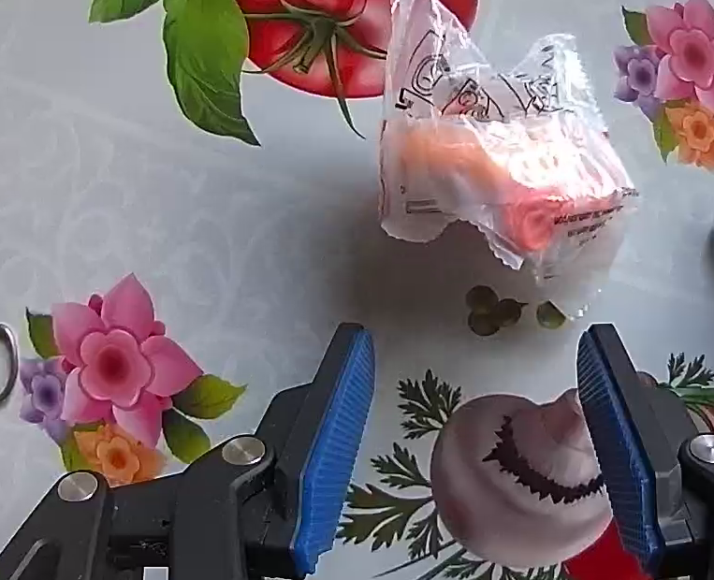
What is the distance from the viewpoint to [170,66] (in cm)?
13.2

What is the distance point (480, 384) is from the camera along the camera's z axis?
141 mm

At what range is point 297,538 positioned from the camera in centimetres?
7.7

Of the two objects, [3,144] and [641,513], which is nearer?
[641,513]

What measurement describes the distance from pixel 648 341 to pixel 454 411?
57 millimetres

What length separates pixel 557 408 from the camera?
142mm

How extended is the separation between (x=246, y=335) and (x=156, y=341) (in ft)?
0.07

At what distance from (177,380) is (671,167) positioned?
0.471 feet

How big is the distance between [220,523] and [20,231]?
0.10m

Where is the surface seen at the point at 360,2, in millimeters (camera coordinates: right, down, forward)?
(-1, -73, 135)

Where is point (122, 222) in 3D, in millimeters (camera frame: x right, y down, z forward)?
(-59, -14, 134)

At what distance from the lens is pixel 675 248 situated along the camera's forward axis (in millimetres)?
143

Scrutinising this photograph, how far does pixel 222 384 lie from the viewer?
13.7 cm

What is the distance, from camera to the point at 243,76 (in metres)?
0.13

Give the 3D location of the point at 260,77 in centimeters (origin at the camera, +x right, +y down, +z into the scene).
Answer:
(-2.5, -5.1, 13.4)

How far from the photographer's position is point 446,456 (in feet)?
0.46

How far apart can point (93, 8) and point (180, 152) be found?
0.161 feet

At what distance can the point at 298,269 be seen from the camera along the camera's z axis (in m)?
0.14

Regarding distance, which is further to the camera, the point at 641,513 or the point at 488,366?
the point at 488,366

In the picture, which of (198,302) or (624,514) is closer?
(624,514)
